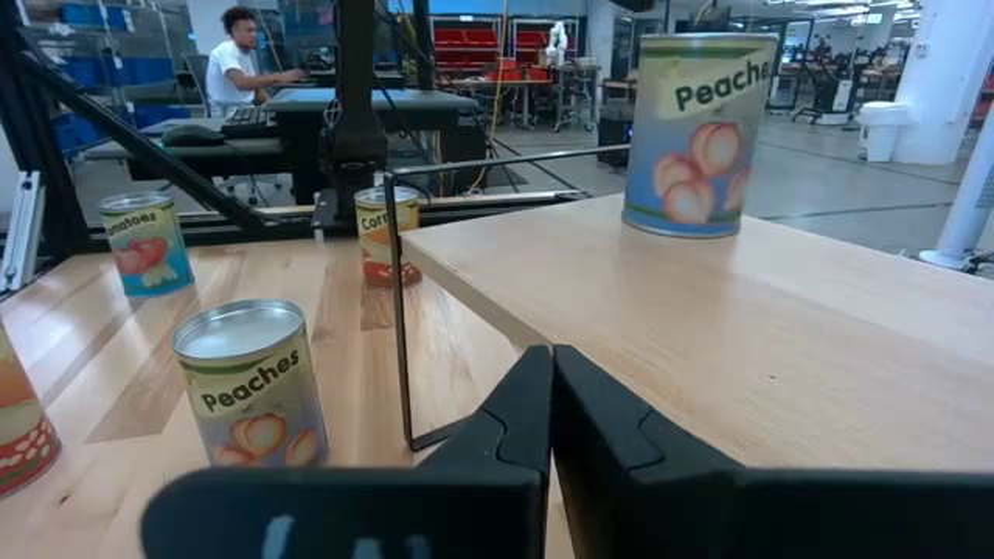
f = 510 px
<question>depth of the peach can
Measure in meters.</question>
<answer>The image puts the peach can at a depth of 0.242 m.</answer>
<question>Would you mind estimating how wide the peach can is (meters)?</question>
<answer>The estimated width of the peach can is 0.058 m.</answer>
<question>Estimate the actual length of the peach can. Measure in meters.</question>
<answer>Taking its longest dimension, the peach can measures about 0.096 m.</answer>
